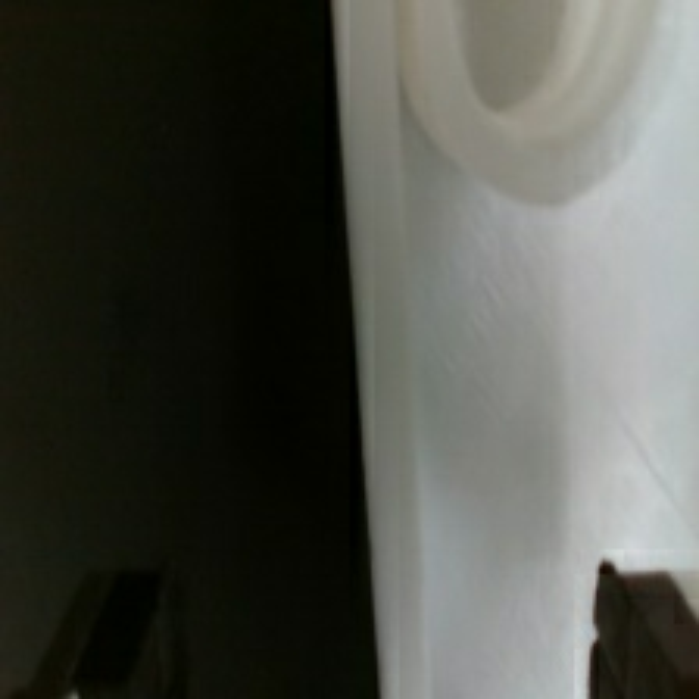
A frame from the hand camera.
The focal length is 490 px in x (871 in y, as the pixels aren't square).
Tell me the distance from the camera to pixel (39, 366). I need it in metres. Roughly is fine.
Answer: 0.09 m from the camera.
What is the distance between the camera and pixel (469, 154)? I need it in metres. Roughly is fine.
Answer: About 0.09 m.
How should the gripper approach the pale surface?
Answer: Slowly, without scraping it.
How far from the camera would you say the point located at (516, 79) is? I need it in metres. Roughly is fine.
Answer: Its depth is about 0.08 m.
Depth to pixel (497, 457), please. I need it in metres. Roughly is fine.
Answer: The camera is 0.09 m from pixel (497, 457).
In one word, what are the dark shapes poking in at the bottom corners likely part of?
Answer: Gripper
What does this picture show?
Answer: A blurry close-up of a pale, smooth surface with a raised rounded rim at the top right, beside a very dark area on the left, with dark gripper fingers at the bottom corners.
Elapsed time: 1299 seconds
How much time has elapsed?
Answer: 1299 seconds
